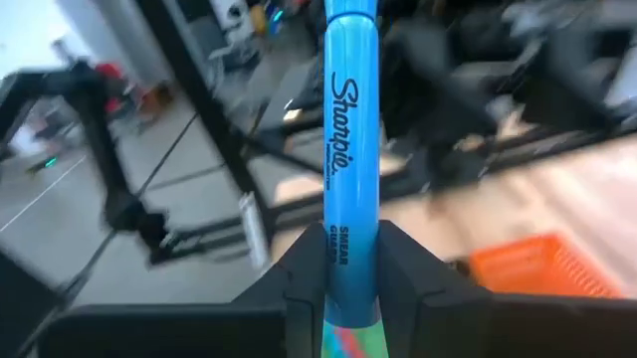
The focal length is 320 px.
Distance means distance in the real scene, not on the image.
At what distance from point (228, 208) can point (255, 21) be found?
3528 mm

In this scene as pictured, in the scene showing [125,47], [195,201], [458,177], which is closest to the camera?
[458,177]

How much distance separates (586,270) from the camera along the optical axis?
0.363 meters

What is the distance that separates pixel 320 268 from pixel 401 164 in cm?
64.9

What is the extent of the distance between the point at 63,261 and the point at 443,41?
123.40 inches

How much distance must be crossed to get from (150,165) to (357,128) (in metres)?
3.932

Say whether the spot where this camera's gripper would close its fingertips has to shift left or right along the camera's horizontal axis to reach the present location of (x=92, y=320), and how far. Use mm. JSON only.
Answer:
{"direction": "left", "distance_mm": 35}

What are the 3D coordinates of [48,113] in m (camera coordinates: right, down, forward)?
(-4.029, -1.018, 4.810)

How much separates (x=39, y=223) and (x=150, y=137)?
166.6 cm

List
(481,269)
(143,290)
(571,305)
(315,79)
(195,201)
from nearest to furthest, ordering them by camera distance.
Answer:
(571,305) < (481,269) < (315,79) < (143,290) < (195,201)

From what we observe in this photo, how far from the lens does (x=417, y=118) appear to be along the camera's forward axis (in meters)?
0.183

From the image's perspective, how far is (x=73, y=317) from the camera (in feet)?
0.112

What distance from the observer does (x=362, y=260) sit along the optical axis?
9.4 centimetres

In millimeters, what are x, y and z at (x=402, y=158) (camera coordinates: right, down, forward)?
(191, -50, 710)

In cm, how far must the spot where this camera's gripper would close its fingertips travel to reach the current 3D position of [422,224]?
48.8

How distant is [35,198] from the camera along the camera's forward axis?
3.719m

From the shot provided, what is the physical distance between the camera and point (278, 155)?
1.832 feet

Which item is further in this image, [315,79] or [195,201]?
[195,201]

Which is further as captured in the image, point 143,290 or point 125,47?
point 125,47

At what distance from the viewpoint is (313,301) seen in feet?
0.203

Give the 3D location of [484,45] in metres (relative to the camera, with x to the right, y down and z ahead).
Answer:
(0.104, -0.084, 0.198)

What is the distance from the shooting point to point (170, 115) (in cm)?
502.5

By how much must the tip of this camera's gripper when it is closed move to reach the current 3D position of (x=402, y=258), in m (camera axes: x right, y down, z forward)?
(0.010, 0.000, -0.033)

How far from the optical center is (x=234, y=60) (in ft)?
11.917

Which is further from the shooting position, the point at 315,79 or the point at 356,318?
the point at 315,79

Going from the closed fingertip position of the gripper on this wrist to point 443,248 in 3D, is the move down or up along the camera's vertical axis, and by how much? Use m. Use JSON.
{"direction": "down", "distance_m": 0.087}

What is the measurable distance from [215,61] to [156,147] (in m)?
1.326
